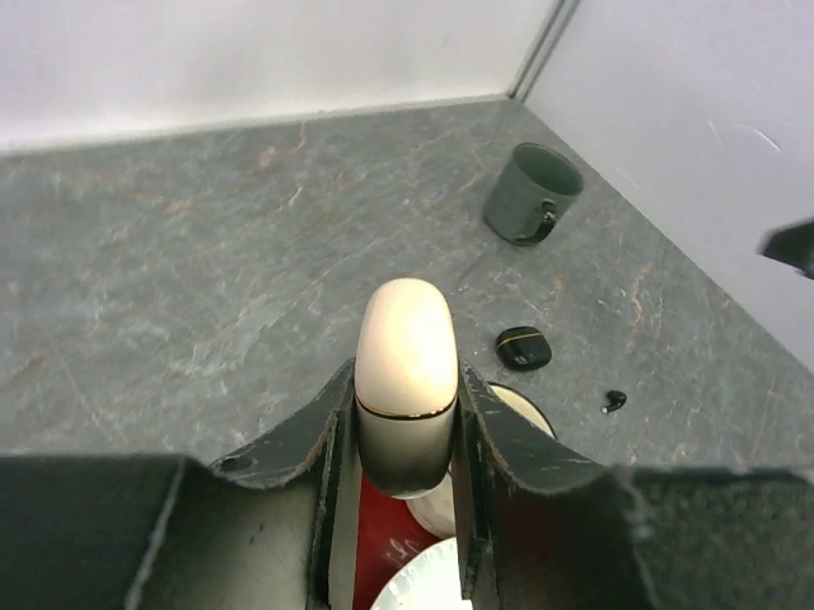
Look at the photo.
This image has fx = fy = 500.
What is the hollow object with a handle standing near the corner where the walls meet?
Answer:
It is a mug.
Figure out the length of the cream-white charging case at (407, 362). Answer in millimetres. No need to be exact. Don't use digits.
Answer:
fifty-two millimetres
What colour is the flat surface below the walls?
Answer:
The surface is grey, with lighter and brownish veins.
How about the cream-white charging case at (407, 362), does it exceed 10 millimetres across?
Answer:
yes
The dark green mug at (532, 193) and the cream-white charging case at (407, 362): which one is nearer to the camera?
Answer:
the cream-white charging case
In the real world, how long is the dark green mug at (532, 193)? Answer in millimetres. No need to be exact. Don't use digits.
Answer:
one hundred eighteen millimetres
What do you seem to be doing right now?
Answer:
I seem to be holding a small rounded case between my gripper fingers, moving it above the counter.
